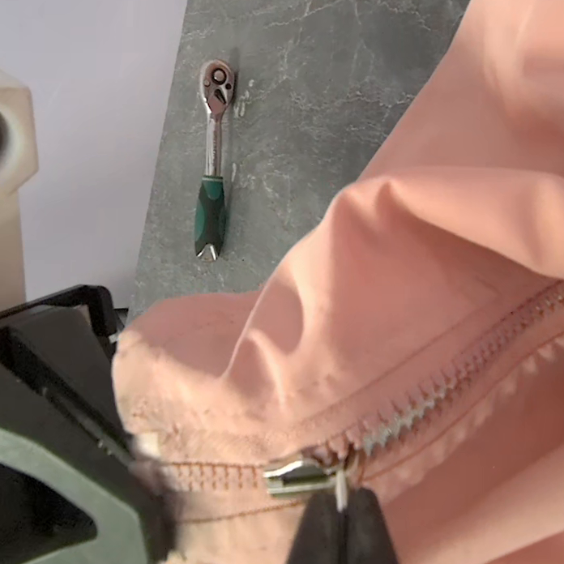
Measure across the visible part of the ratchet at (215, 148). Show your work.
Actual span ~ 15.7 cm
Edge pixels: (210, 261), (219, 60)
Span in pixels = sqrt((219 - 210)**2 + (261 - 60)**2) = 201 px
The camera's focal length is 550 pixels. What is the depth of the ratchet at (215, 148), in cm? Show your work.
Depth = focal length * actual span / span in pixels = 550 * 15.7 / 201 = 43.0 cm
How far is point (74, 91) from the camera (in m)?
0.550
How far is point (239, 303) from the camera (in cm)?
14.0
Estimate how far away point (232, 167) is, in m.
0.448
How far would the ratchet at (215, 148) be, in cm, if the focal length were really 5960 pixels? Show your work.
Depth = focal length * actual span / span in pixels = 5960 * 15.7 / 201 = 465.5 cm
